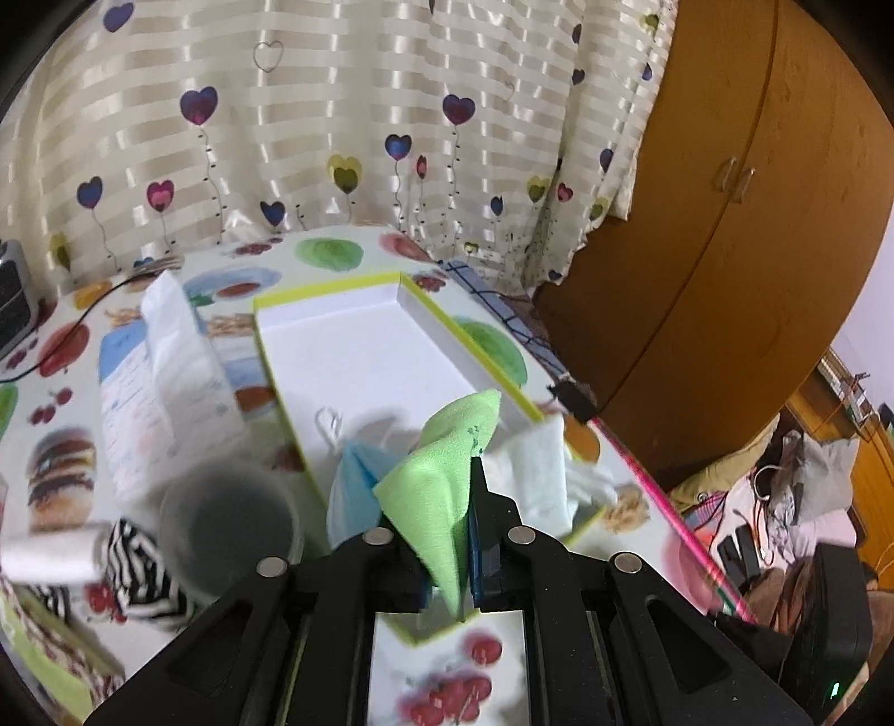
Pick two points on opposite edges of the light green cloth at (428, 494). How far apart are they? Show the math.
Physical span ≈ 2.6 cm
Endpoints: (378, 484), (467, 502)
Span in the image = √((467 − 378)² + (502 − 484)²) = 91 px
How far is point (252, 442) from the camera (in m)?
0.148
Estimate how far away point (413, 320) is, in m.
0.335
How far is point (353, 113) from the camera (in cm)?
40.9
